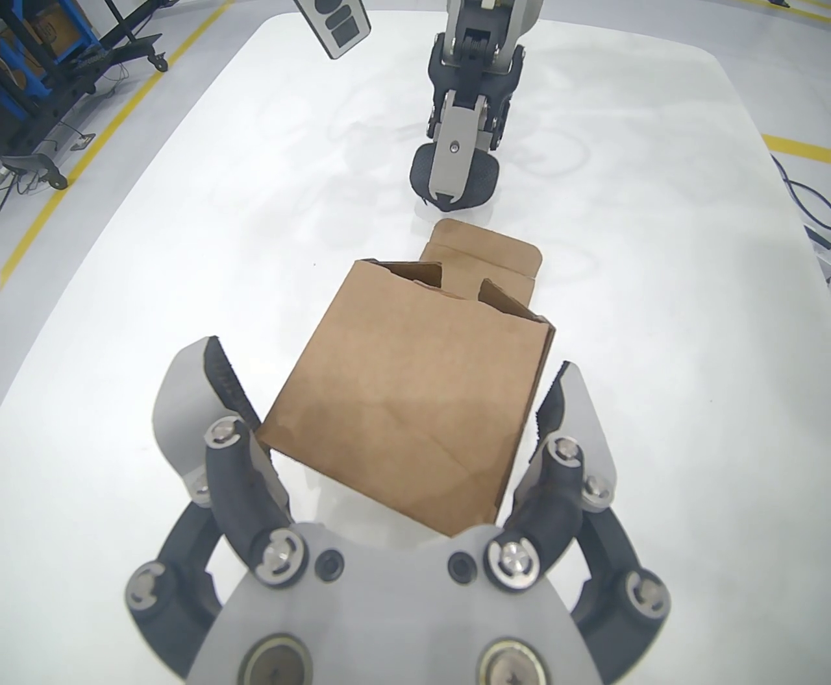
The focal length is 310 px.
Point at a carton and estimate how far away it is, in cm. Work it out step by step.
Pixel: (417, 388)
Endpoints: (327, 309), (530, 411)
Span in pixels = sqrt((530 - 327)^2 + (411 - 309)^2) = 227 px
Real span ≈ 7.9 cm
Depth = focal length * real span / span in pixels = 310 * 7.9 / 227 = 10.8 cm
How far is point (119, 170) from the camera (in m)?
1.318
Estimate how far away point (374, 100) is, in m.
0.301
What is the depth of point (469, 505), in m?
0.088
